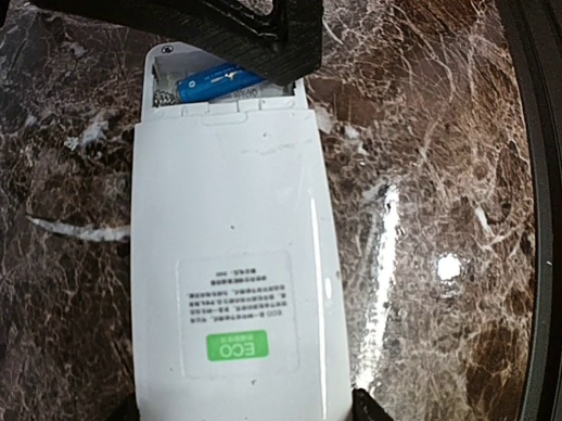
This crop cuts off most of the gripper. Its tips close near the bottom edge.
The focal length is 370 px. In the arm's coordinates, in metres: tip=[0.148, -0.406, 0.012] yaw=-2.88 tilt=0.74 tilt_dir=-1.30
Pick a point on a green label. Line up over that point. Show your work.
Green label: pixel (240, 345)
Spot straight below the gripper: (248, 411)
Offset right in the picture ≈ -0.001 m
Offset up in the picture ≈ 0.020 m
Picture right, in the arm's axes = (cos(yaw), sin(yaw)) = (cos(-2.88), sin(-2.88)) = (-0.966, -0.259)
Picture up, in the arm's axes = (-sin(yaw), cos(yaw)) = (0.259, -0.966)
Move = offset right × picture right + offset up × picture up = -0.001 × (-0.966, -0.259) + 0.020 × (0.259, -0.966) = (0.006, -0.019) m
New position = tip + move = (0.148, -0.406) + (0.006, -0.019) = (0.154, -0.425) m
Length of the move = √(0.006² + (-0.019)²) = 0.01992 m
Lined up before moving (within 0.02 m)? 0.01992 < 0.02, so yes
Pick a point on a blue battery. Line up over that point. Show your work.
Blue battery: pixel (213, 83)
Spot straight below the gripper: (248, 411)
Offset right in the picture ≈ -0.009 m
Offset up in the picture ≈ 0.095 m
Picture right, in the arm's axes = (cos(yaw), sin(yaw)) = (cos(-2.88), sin(-2.88)) = (-0.966, -0.259)
Picture up, in the arm's axes = (-sin(yaw), cos(yaw)) = (0.259, -0.966)
Move = offset right × picture right + offset up × picture up = -0.009 × (-0.966, -0.259) + 0.095 × (0.259, -0.966) = (0.033, -0.089) m
New position = tip + move = (0.148, -0.406) + (0.033, -0.089) = (0.181, -0.495) m
Length of the move = √(0.033² + (-0.089)²) = 0.095 m
Lined up before moving (within 0.02 m)? 0.095 ≥ 0.02, so no
